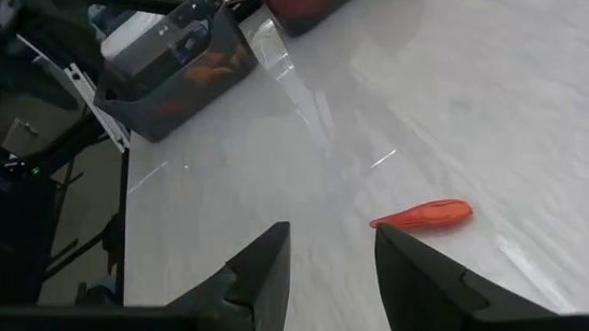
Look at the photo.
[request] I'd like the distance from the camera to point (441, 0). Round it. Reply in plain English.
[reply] Looks like 0.34 meters.
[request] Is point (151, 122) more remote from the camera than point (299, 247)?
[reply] Yes
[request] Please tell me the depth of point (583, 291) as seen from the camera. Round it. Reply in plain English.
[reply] 0.16 meters, roughly.
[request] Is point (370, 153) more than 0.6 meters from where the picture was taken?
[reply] No
